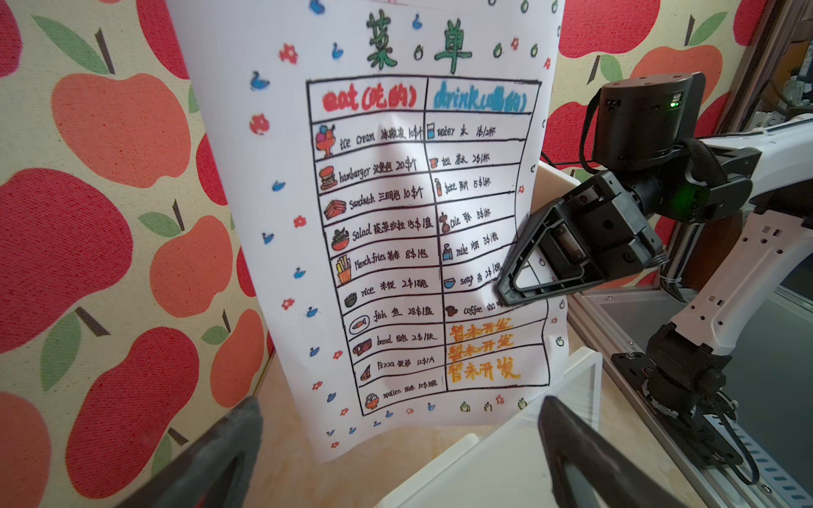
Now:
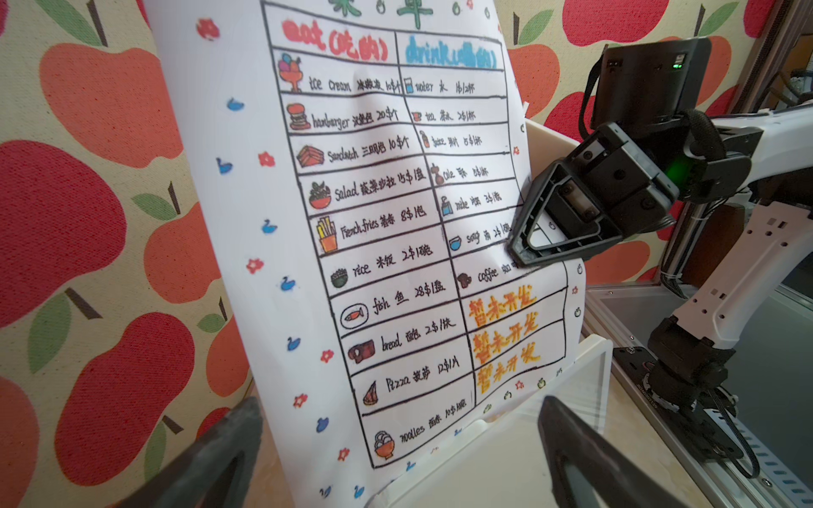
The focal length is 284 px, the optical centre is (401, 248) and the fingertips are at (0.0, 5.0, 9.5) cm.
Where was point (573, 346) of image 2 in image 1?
[557, 366]
